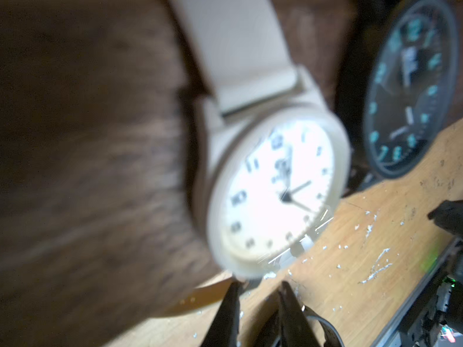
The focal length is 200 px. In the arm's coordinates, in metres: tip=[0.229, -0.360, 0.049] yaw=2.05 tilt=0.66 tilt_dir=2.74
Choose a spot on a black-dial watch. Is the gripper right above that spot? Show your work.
Black-dial watch: at (401, 63)
Going straight down, the gripper lands at: (226, 259)
Gap right in the picture ≈ 0.010 m
Gap up in the picture ≈ 0.080 m
Picture right, in the arm's axes = (cos(yaw), sin(yaw)) = (cos(2.05), sin(2.05)) = (-0.461, 0.887)
Picture up, in the arm's axes = (-sin(yaw), cos(yaw)) = (-0.887, -0.461)
Move = gap right × picture right + gap up × picture up = 0.010 × (-0.461, 0.887) + 0.080 × (-0.887, -0.461) = (-0.076, -0.028) m
Target = tip + move = (0.229, -0.360) + (-0.076, -0.028) = (0.153, -0.388) m
Length of the move = √((-0.076)² + (-0.028)²) = 0.081 m
Lined up (within 0.02 m)? 0.081 ≥ 0.02, so no
